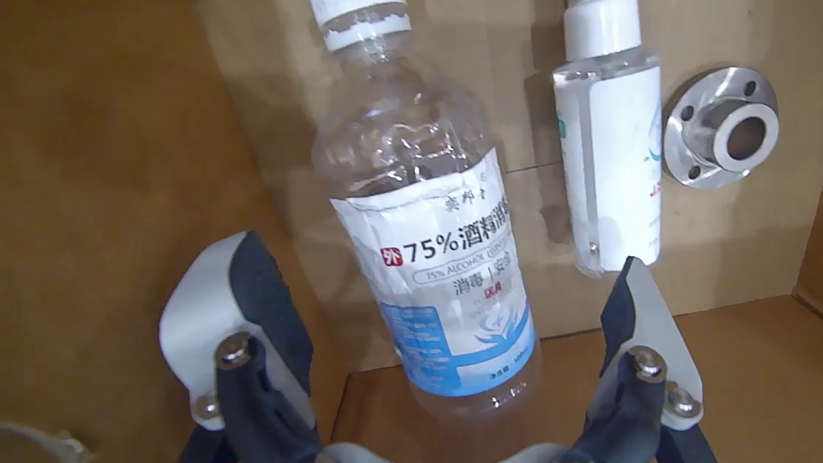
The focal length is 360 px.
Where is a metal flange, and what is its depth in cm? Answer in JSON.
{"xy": [722, 125], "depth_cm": 14.1}
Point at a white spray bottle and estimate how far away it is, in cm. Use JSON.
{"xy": [611, 130], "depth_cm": 12.9}
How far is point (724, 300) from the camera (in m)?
0.212
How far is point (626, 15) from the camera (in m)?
0.117
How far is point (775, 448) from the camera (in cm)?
14.1
